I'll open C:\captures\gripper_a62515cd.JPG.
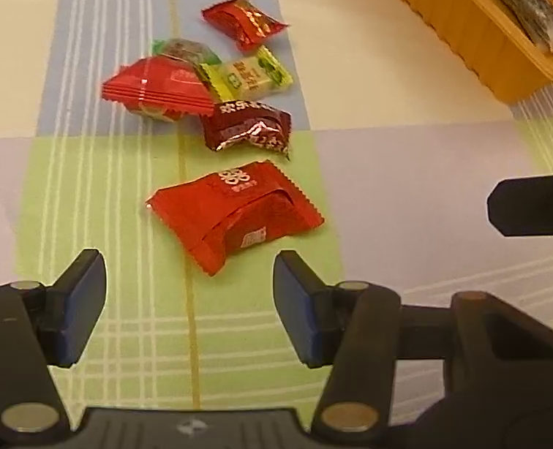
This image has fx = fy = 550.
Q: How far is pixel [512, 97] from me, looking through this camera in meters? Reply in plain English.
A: Somewhere near 0.330 m.
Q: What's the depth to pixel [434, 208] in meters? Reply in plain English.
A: Roughly 0.286 m from the viewpoint.
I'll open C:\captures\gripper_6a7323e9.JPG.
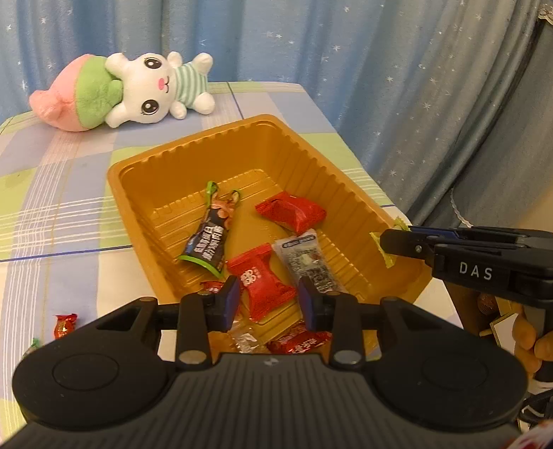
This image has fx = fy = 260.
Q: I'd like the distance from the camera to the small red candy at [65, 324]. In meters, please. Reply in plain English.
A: It's 0.170 m away.
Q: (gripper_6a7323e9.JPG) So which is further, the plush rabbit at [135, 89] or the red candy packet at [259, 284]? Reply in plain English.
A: Probably the plush rabbit.
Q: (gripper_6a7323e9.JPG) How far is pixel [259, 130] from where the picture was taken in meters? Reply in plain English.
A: Maybe 0.315 m.
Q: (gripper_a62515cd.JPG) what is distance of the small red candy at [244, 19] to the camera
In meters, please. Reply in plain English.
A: Looks like 0.305 m.
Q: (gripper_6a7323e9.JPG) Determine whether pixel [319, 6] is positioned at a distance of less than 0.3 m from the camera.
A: nope
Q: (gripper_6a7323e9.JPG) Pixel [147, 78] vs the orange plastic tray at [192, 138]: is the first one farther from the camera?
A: yep
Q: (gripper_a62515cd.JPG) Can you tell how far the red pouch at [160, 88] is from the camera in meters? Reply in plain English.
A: Estimated at 0.239 m.
